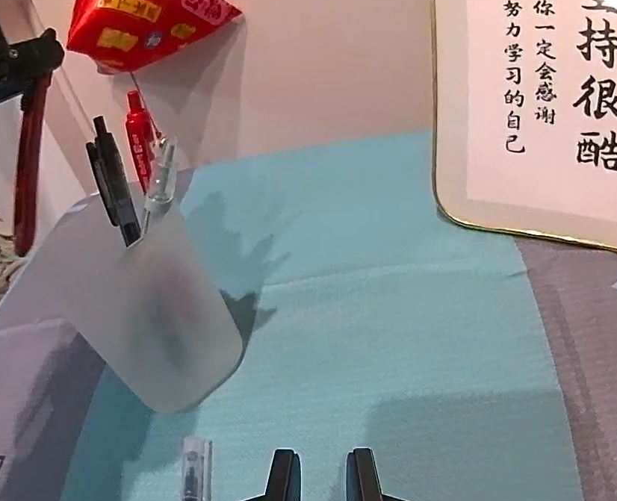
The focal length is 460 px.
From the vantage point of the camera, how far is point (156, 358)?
0.20 metres

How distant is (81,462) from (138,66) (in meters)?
0.48

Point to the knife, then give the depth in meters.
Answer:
(28,170), 0.173 meters

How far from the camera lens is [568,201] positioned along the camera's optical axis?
235 millimetres

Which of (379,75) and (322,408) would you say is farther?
(379,75)

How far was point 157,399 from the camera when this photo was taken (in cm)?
21.4

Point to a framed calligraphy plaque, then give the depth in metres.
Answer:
[591,58], 0.207 metres

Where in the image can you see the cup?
[173,312]

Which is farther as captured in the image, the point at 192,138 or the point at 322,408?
the point at 192,138

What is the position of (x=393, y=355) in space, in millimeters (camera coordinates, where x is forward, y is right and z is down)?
(215, 41, 50)

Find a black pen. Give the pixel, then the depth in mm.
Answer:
(113,185), 209 mm

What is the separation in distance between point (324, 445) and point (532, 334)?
11.3cm

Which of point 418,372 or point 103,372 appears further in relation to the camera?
point 103,372

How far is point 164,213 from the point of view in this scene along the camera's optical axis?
0.18 meters

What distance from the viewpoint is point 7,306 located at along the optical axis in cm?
35.1

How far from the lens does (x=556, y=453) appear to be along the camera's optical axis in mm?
154

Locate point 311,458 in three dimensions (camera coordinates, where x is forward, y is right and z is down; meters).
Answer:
(0.182, 0.001, 0.088)

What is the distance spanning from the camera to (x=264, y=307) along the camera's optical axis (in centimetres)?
26.3

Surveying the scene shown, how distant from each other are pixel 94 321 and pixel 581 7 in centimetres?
29.6

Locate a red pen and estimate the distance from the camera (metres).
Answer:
(137, 133), 0.169 metres

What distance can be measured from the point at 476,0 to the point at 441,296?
0.581ft

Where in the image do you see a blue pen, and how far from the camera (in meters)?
(192, 491), 0.182 meters

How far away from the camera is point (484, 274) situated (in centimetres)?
24.1
